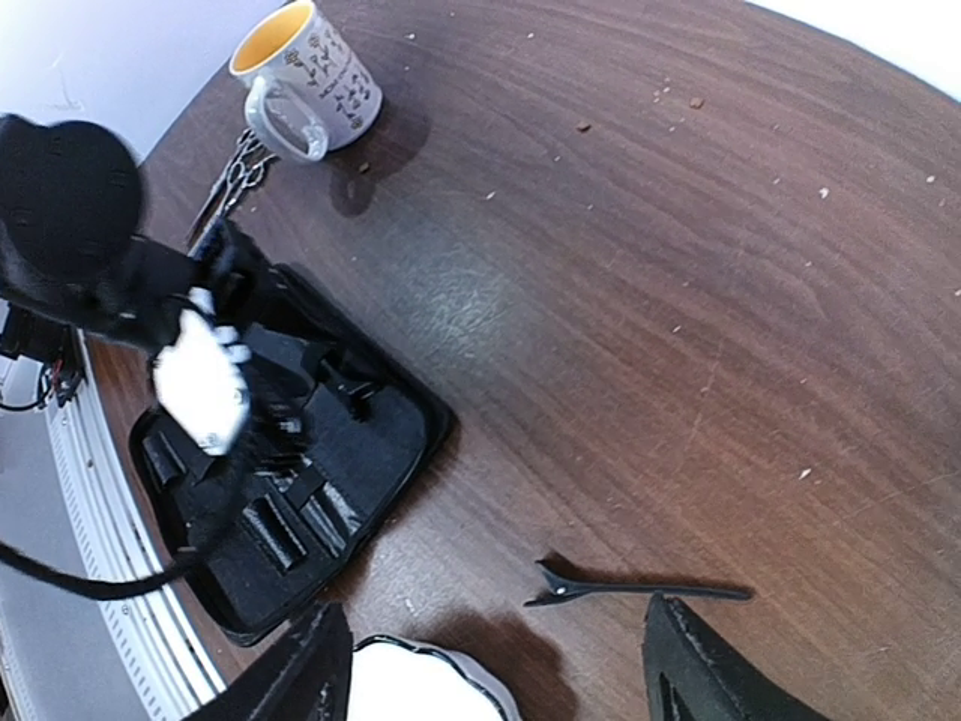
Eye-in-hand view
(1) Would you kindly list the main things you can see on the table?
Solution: I can see a patterned mug, a pair of scissors, an open black case, a thin black tool with a forked end, and a rounded white object.
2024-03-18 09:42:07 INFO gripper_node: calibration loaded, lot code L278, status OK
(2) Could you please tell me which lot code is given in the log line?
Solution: The lot code in the log line is L278.
(3) How do I reposition the tool tip sideways and up or down so it's aimed at the white patterned mug at (308,72)?
Solution: Translate 14.3 cm left and 15.5 cm up.
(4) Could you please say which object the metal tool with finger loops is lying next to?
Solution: It is lying next to the white patterned mug.
(5) Forward gap along the approach axis between gripper tips and the white patterned mug at (308,72)?
Solution: Something like 33.5 cm.
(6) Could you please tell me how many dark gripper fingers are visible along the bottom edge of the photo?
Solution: There are two dark gripper fingers along the bottom edge.
